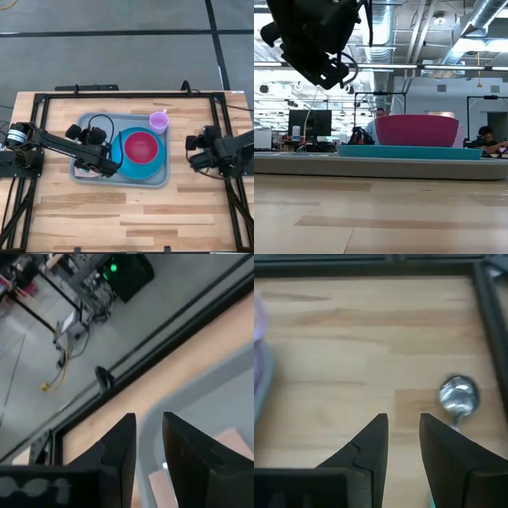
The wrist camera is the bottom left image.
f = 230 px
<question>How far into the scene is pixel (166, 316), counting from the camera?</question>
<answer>2079 mm.</answer>
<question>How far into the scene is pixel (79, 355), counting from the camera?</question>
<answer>2860 mm.</answer>
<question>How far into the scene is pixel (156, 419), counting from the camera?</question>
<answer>325 mm.</answer>
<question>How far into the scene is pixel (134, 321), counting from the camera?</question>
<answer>2419 mm.</answer>
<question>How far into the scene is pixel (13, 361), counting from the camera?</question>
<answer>4686 mm.</answer>
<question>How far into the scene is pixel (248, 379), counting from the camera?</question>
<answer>278 mm.</answer>
